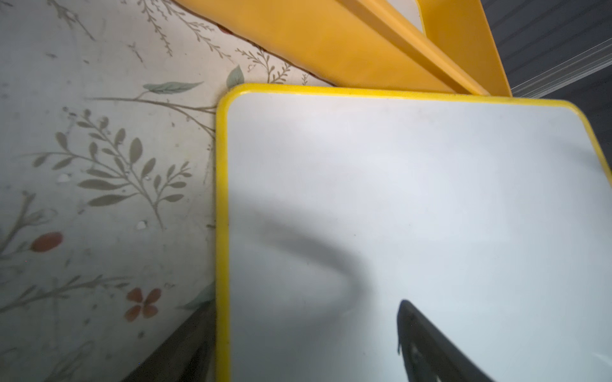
(1) In gripper-forward terms, how far away is the whiteboard seen at (438, 201) from the tips? I need it in cm.
Solution: Roughly 4.4 centimetres.
(2) To aim straight at the whiteboard seen at (438, 201), how far up or down in the end effector's frame should the gripper travel? I need it in cm.
Solution: Moving 2.8 centimetres up aligns it.
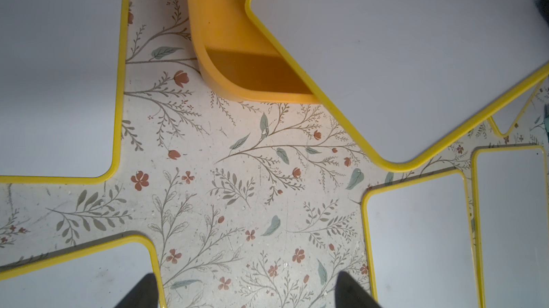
(3) In gripper-forward terms, how far away is the whiteboard seen at (417, 227) from the tips? I need it in cm.
Solution: Roughly 19.5 centimetres.
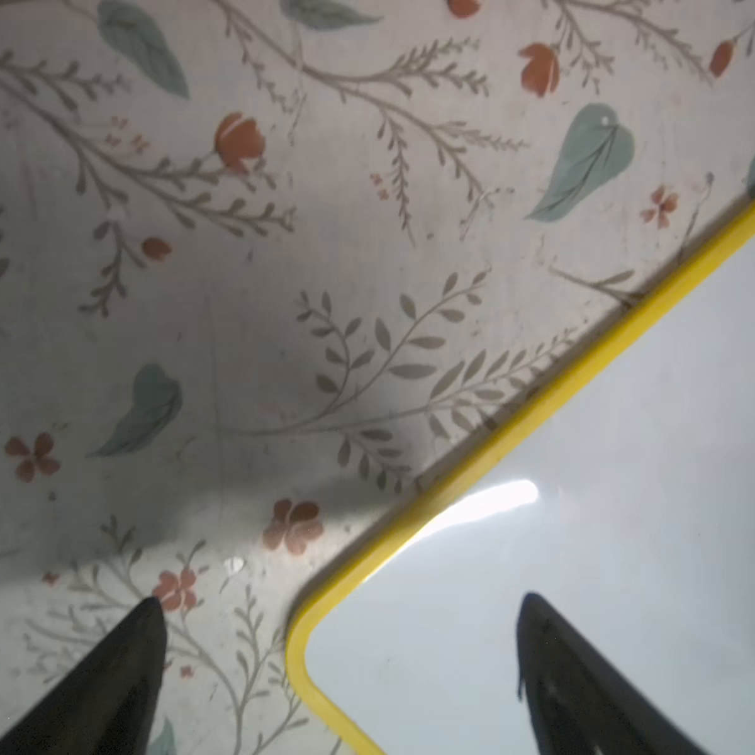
(4) In gripper-forward terms, how far away is the whiteboard seen at (710, 494) from the tips? I need it in cm.
Solution: Roughly 4.4 centimetres.
